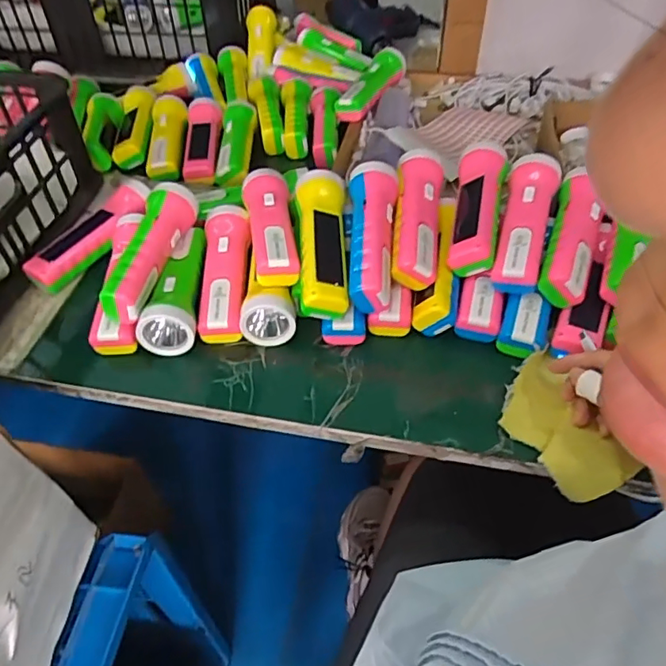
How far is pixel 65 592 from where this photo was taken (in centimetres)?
52.2

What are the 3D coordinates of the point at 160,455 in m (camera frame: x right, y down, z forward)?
(-0.408, 0.290, 1.275)

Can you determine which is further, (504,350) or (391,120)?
(391,120)

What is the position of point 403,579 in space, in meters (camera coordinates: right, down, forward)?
(0.059, 0.205, 0.449)

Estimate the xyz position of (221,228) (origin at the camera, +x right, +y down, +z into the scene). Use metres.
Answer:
(-0.119, -0.112, 0.577)

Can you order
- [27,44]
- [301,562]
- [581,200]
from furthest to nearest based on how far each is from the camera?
[301,562] → [27,44] → [581,200]

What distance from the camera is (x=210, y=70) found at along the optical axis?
0.903 meters

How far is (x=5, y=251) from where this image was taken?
57.3 cm

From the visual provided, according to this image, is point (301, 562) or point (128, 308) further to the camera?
point (301, 562)

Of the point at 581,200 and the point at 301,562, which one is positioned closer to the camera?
the point at 581,200

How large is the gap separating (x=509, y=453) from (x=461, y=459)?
40 mm

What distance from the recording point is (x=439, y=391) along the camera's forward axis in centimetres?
49.7

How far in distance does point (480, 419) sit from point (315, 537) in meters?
0.992

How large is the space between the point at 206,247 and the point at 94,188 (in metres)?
0.235

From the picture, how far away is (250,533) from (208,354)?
0.920m

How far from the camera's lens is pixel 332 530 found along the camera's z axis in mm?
1353

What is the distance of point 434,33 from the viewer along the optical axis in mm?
1042

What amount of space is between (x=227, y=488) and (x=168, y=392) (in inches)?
36.15

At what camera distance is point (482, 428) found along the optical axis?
1.523 ft

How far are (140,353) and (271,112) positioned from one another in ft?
1.445

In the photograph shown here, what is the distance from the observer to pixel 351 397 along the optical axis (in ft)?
1.613

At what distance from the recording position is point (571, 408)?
18.43 inches

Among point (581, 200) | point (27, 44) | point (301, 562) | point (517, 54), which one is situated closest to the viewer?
point (581, 200)
